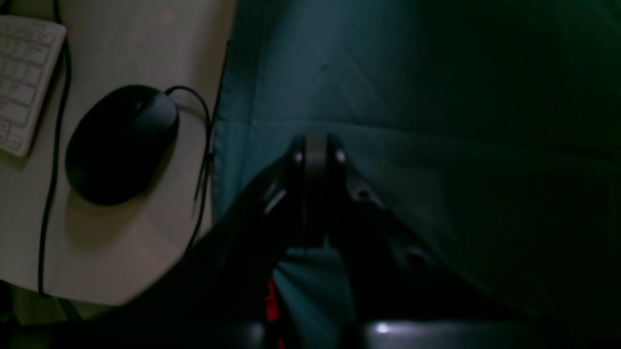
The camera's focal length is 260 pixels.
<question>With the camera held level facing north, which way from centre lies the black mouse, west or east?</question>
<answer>West</answer>
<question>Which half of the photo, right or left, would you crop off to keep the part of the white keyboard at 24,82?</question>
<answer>Right</answer>
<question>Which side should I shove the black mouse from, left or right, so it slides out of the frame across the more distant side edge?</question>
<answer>Left</answer>
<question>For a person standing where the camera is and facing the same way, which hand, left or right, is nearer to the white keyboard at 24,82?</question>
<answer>Left</answer>
